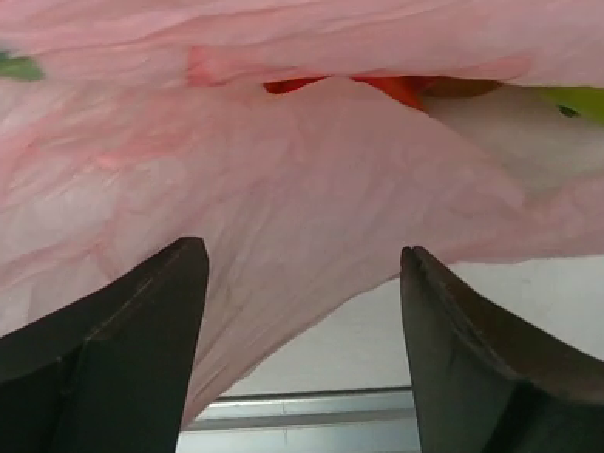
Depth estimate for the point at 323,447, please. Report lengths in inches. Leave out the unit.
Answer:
14.4
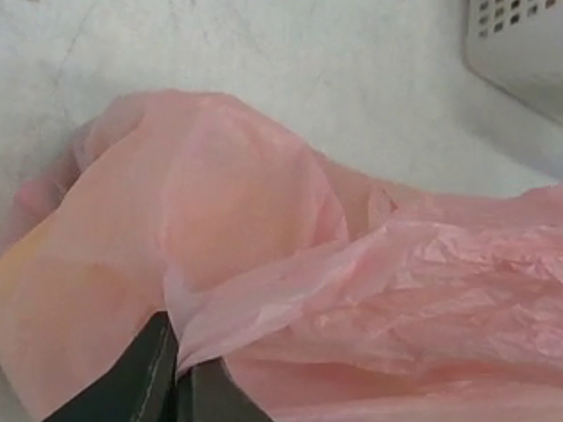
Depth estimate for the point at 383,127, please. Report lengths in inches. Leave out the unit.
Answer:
17.8
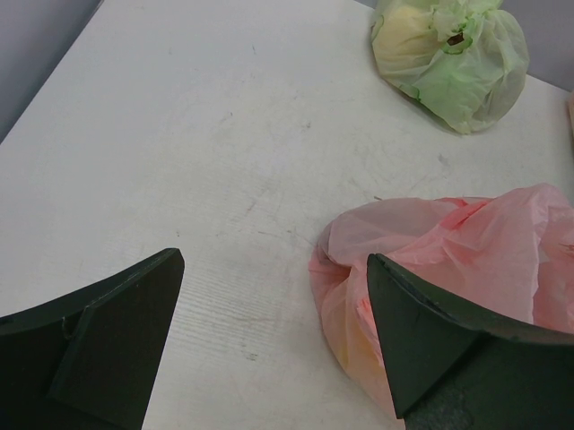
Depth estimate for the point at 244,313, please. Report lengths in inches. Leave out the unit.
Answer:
13.0
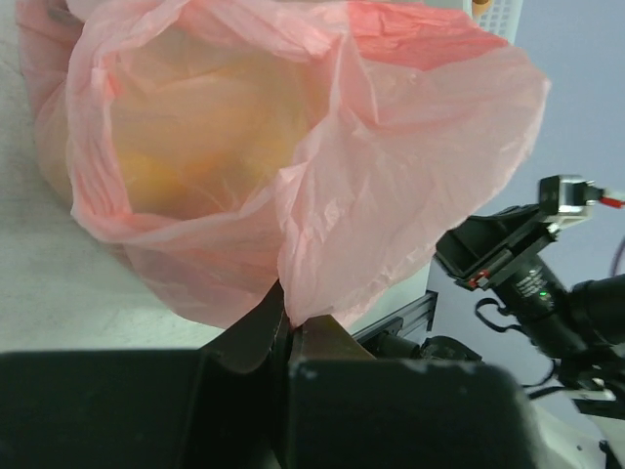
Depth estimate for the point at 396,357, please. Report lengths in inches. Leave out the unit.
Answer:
22.7
